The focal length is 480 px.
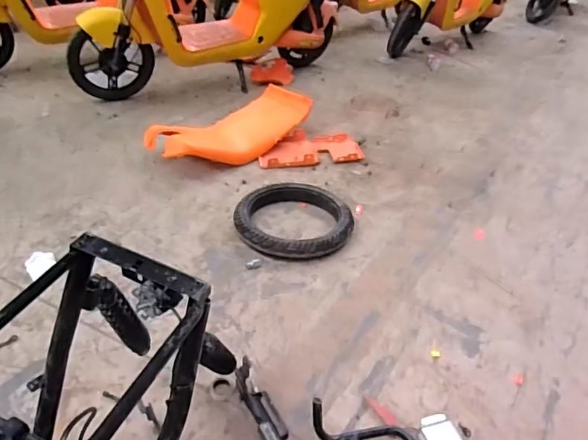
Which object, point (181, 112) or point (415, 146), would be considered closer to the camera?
point (415, 146)

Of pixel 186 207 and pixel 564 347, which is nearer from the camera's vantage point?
pixel 564 347

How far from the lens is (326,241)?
1.380 m

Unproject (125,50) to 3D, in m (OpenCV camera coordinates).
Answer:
(-0.764, -0.767, 2.157)

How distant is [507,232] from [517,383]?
2.040 ft

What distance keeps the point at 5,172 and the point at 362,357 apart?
140.6 centimetres

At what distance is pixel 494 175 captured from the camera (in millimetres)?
1846

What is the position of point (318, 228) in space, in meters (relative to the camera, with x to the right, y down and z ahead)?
(0.079, 0.027, 1.517)

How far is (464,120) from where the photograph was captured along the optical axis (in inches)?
91.11

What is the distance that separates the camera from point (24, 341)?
110.1 cm

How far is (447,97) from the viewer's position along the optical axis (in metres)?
2.532

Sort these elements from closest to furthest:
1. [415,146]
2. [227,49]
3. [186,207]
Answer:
[186,207]
[415,146]
[227,49]

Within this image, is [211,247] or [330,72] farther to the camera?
[330,72]

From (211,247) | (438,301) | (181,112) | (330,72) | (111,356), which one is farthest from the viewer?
(330,72)

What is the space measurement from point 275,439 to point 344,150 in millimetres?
1272

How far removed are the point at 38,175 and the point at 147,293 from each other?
124.6cm

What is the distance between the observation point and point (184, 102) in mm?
2318

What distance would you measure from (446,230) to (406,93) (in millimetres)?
1237

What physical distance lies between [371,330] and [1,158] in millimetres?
1500

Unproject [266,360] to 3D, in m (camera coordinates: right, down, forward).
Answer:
(-0.064, 0.320, 1.087)

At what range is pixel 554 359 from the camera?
3.694ft

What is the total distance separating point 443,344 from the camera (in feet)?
3.769

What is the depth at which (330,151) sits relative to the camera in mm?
1917
